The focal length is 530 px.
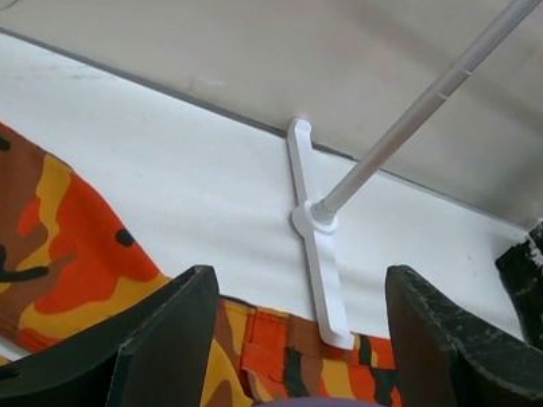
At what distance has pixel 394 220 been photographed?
79.4 centimetres

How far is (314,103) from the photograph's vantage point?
2.556ft

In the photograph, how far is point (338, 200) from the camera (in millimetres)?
650

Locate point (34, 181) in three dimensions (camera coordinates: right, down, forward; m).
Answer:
(-0.236, -0.022, 0.549)

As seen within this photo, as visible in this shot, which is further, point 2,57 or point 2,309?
point 2,57

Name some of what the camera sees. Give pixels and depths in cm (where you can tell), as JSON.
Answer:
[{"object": "rack", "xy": [325, 276], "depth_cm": 62.8}, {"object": "purple cable", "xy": [291, 404]}]

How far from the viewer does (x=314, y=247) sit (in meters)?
0.652

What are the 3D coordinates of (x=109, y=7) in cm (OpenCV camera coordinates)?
(-19.1, -23.3, 64.9)

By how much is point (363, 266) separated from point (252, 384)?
262 mm

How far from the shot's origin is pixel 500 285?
81.9 cm

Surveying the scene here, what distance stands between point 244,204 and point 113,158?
0.163 meters

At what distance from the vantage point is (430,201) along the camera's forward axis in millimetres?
872

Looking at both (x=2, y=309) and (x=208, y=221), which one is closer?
(x=2, y=309)

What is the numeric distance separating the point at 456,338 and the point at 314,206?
0.586m

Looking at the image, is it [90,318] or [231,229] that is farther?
[231,229]

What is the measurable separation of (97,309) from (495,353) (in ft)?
1.518

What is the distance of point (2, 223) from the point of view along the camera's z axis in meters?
0.510

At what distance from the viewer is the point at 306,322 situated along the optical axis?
1.962 ft
